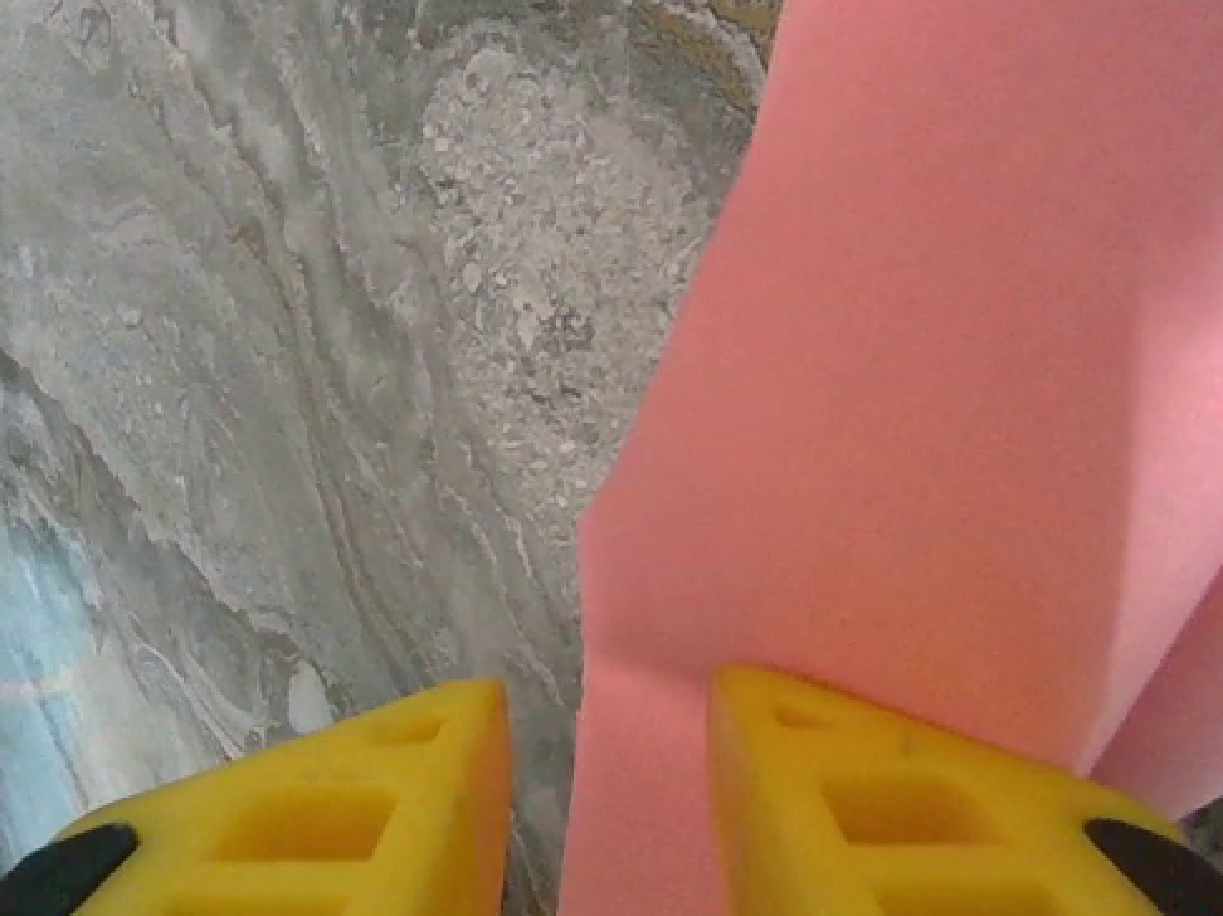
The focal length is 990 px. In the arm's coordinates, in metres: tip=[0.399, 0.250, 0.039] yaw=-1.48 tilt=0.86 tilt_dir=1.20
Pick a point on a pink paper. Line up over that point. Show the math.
Pink paper: at (1053, 265)
Spot straight below the gripper: (707, 675)
Offset right in the picture ≈ 0.034 m
Offset up in the picture ≈ 0.043 m
Picture right, in the arm's axes = (cos(yaw), sin(yaw)) = (cos(-1.48), sin(-1.48)) = (0.091, -0.996)
Picture up, in the arm's axes = (-sin(yaw), cos(yaw)) = (0.996, 0.091)
Move = offset right × picture right + offset up × picture up = 0.034 × (0.091, -0.996) + 0.043 × (0.996, 0.091) = (0.046, -0.030) m
Goal = tip + move = (0.399, 0.250) + (0.046, -0.030) = (0.445, 0.220) m
Length of the move = √(0.046² + (-0.030)²) = 0.055 m
Already lined up (within 0.02 m)? 0.055 ≥ 0.02, so no
